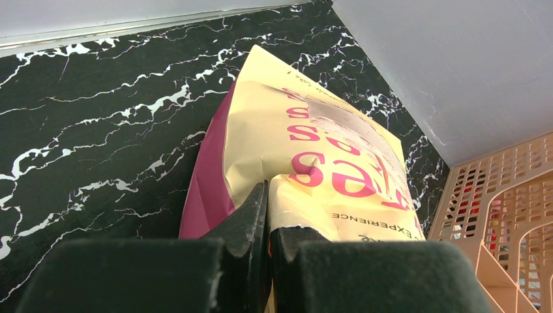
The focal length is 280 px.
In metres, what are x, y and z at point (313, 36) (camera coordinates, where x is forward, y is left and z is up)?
(0.539, -0.080, 0.235)

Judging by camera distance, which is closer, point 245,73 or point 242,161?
point 242,161

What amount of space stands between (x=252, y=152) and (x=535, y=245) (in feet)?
2.038

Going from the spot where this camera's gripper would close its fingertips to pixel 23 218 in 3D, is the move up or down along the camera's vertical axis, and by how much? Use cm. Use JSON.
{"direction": "down", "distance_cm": 2.9}

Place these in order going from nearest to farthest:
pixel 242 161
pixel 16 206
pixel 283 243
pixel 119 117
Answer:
pixel 283 243
pixel 242 161
pixel 16 206
pixel 119 117

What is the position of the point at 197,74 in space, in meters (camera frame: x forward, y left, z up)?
(0.366, 0.096, 0.110)

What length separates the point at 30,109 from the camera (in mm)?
256

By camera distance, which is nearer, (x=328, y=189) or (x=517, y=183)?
(x=328, y=189)

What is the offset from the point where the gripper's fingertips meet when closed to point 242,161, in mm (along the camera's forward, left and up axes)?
(8, 14, 18)

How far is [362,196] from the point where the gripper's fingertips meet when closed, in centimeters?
4.8

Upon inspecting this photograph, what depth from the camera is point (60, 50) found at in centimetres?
29.0

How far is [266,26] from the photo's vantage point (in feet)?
1.573

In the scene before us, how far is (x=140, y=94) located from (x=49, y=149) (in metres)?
0.106

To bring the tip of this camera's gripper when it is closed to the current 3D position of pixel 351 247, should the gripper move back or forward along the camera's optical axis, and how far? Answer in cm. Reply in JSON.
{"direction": "back", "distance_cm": 11.5}

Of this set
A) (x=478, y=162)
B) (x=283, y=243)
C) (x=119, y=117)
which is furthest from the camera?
(x=478, y=162)

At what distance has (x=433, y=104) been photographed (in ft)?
1.973

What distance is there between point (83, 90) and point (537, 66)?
67.7cm

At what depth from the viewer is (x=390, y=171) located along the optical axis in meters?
0.181

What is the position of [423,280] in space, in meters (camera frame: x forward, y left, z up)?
(0.031, -0.017, -0.014)

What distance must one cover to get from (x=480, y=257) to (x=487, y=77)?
33.9 centimetres

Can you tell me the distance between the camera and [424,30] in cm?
55.4

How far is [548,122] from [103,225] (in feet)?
2.297

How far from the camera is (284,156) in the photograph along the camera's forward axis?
147 millimetres

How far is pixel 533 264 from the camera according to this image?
1.589 ft

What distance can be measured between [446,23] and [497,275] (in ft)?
1.449

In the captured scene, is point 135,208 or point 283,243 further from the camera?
point 135,208

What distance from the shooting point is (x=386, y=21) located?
589mm
